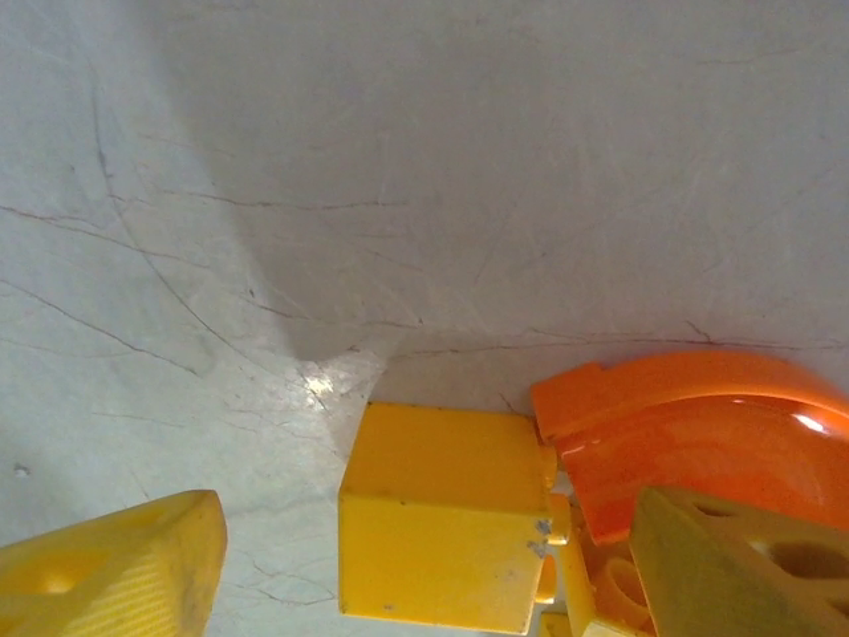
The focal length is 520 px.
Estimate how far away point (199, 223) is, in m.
0.107
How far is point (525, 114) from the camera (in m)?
0.095
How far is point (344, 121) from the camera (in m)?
0.098
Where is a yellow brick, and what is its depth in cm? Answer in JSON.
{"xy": [445, 532], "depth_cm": 9.4}
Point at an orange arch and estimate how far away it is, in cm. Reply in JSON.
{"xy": [691, 426], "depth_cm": 10.2}
